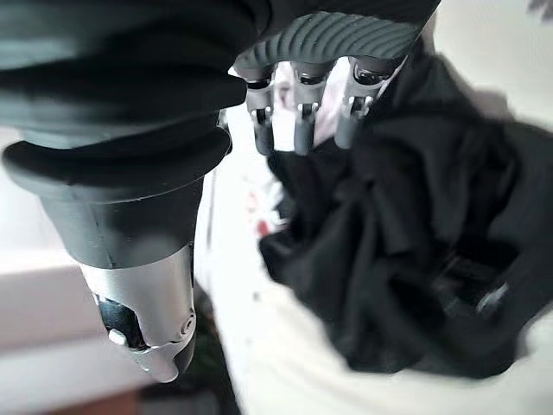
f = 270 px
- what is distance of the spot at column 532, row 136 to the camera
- 19.8 cm or so.
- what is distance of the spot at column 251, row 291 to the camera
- 63.2 cm or so.
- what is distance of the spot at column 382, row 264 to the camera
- 24.9 cm or so.
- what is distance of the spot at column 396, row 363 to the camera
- 27.0 cm or so.
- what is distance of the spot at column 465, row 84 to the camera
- 23.7 cm or so.
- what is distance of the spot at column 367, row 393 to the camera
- 36.9 cm or so.
